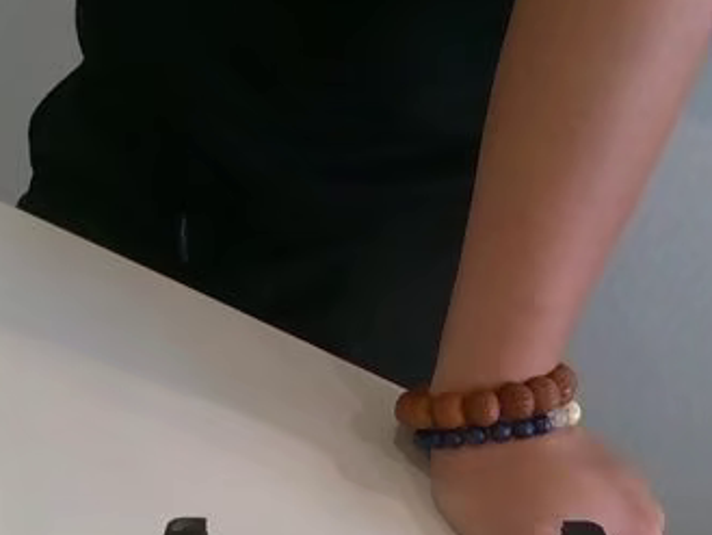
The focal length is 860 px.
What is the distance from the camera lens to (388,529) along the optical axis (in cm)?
32.4

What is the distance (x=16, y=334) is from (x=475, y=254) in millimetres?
194

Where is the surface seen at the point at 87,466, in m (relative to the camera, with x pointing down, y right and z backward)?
(0.071, -0.096, -0.299)

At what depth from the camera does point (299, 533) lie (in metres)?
0.305

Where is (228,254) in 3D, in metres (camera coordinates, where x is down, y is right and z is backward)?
(-0.008, -0.083, -0.551)

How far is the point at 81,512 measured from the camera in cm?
27.8

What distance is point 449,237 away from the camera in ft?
1.868

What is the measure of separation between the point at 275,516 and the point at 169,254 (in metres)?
0.289

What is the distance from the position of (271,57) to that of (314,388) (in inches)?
7.16

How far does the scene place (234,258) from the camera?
1.811 feet

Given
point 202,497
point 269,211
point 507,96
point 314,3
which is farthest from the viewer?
point 269,211

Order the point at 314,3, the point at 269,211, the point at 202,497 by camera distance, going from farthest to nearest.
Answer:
the point at 269,211 → the point at 314,3 → the point at 202,497

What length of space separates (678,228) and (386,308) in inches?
29.50

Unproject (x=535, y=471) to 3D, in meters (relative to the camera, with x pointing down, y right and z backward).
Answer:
(0.077, 0.068, -0.323)

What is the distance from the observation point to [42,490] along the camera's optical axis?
281mm

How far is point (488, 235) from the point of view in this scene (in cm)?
34.3

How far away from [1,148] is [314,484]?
132.4 cm

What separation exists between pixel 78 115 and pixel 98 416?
11.65 inches

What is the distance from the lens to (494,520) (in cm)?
31.8

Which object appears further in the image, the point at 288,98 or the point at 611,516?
the point at 288,98

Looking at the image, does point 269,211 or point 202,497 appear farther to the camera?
point 269,211

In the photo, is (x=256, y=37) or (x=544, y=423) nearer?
(x=544, y=423)

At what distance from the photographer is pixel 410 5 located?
1.430 feet
